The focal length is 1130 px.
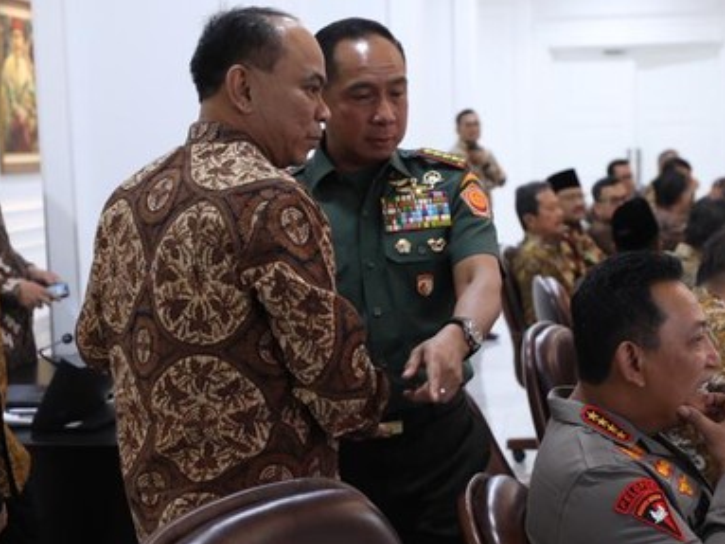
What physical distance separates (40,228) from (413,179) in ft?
17.1

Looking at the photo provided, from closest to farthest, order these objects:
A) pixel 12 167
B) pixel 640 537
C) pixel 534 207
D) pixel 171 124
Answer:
pixel 640 537 → pixel 171 124 → pixel 534 207 → pixel 12 167

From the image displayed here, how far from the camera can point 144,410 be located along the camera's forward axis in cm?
157

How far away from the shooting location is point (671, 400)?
159 centimetres

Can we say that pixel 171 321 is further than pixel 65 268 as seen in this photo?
No

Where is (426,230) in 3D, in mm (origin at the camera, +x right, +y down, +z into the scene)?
(115, -74, 2016)

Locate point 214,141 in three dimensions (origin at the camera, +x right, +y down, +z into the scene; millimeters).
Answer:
(-206, -182, 1585)

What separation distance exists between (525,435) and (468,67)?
4014 mm

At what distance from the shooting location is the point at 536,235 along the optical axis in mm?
4423

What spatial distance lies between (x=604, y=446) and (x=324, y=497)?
443 millimetres

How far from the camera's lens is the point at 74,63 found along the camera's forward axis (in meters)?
2.94

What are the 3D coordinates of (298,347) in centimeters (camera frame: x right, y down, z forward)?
(-8, 10, 149)

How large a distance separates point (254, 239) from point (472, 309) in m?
0.49

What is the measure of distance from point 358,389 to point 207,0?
5.42 ft

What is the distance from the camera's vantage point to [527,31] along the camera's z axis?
39.6 feet

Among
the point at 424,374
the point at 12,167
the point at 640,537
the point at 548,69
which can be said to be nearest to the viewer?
the point at 640,537

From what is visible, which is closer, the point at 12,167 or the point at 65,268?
the point at 65,268

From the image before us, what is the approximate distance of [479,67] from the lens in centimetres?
1217

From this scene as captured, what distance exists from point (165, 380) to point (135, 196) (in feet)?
0.85

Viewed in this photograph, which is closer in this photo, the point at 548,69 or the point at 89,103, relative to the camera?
the point at 89,103

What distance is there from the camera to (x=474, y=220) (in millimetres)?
2014

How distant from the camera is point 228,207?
1477 mm

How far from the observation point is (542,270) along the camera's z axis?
4.26m
